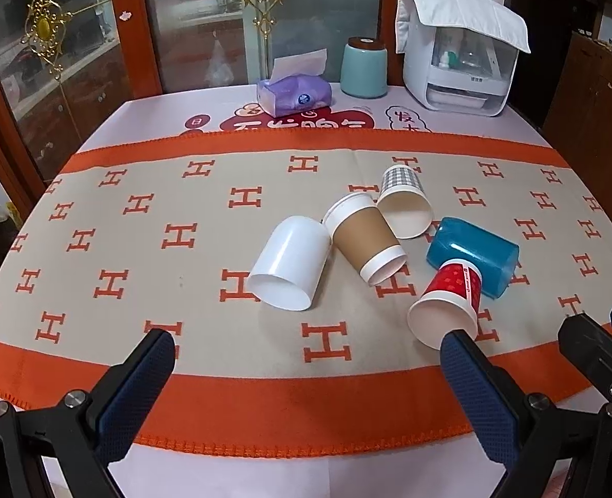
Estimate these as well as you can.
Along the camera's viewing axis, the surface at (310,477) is 221mm out.
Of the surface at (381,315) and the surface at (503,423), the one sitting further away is the surface at (381,315).
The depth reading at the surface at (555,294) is 331mm.
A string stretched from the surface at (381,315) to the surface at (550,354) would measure 223mm.
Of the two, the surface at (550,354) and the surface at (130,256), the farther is the surface at (130,256).
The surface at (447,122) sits 619mm from the camera.
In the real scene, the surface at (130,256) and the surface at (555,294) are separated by 579mm, point to point.
